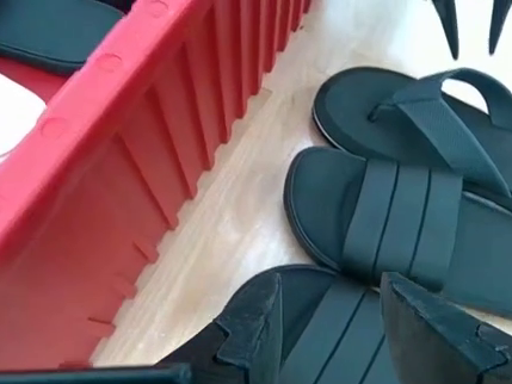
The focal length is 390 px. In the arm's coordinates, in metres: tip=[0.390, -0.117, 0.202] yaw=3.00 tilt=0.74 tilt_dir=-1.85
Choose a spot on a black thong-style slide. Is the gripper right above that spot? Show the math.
Black thong-style slide: at (45, 33)
Spot straight below the gripper: (277, 340)
Error right in the picture ≈ -0.217 m
Error up in the picture ≈ 0.259 m
Picture right, in the arm's axes = (cos(yaw), sin(yaw)) = (cos(3.00), sin(3.00)) = (-0.990, 0.141)
Picture up, in the arm's axes = (-sin(yaw), cos(yaw)) = (-0.141, -0.990)
Move = error right × picture right + error up × picture up = -0.217 × (-0.990, 0.141) + 0.259 × (-0.141, -0.990) = (0.178, -0.287) m
Goal = tip + move = (0.390, -0.117) + (0.178, -0.287) = (0.568, -0.404) m
Length of the move = √(0.178² + (-0.287)²) = 0.338 m
Lined up (within 0.02 m)? 0.338 ≥ 0.02, so no
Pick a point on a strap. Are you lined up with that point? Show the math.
Strap: at (403, 224)
Spot straight below the gripper: (277, 340)
Error right in the picture ≈ 0.085 m
Error up in the picture ≈ 0.077 m
Picture right, in the arm's axes = (cos(yaw), sin(yaw)) = (cos(3.00), sin(3.00)) = (-0.990, 0.141)
Picture up, in the arm's axes = (-sin(yaw), cos(yaw)) = (-0.141, -0.990)
Move = error right × picture right + error up × picture up = 0.085 × (-0.990, 0.141) + 0.077 × (-0.141, -0.990) = (-0.095, -0.064) m
Goal = tip + move = (0.390, -0.117) + (-0.095, -0.064) = (0.295, -0.181) m
Length of the move = √((-0.095)² + (-0.064)²) = 0.115 m
Lined up (within 0.02 m)? 0.115 ≥ 0.02, so no
